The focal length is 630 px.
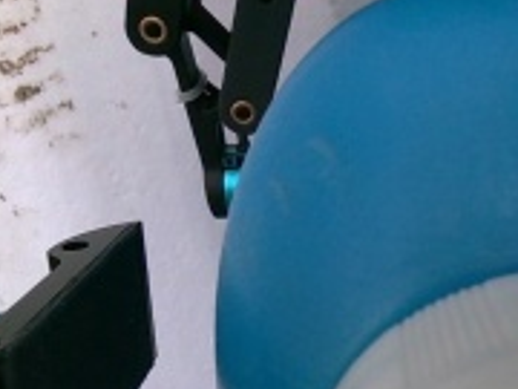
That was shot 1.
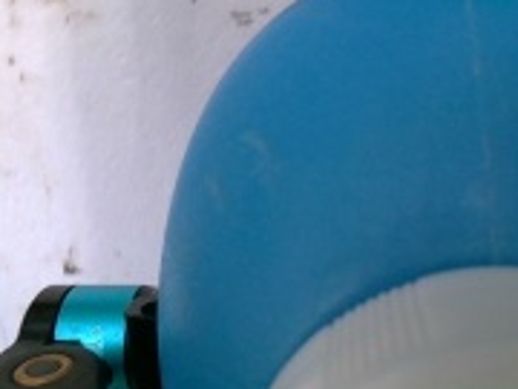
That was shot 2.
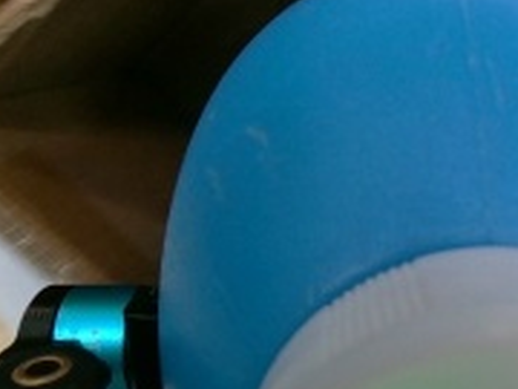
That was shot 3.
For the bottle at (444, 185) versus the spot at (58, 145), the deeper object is the spot at (58, 145).
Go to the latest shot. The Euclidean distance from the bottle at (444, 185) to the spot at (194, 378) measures 1.7 inches.
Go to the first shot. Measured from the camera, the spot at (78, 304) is 3.8 inches away.
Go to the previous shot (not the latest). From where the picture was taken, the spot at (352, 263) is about 3.0 inches away.
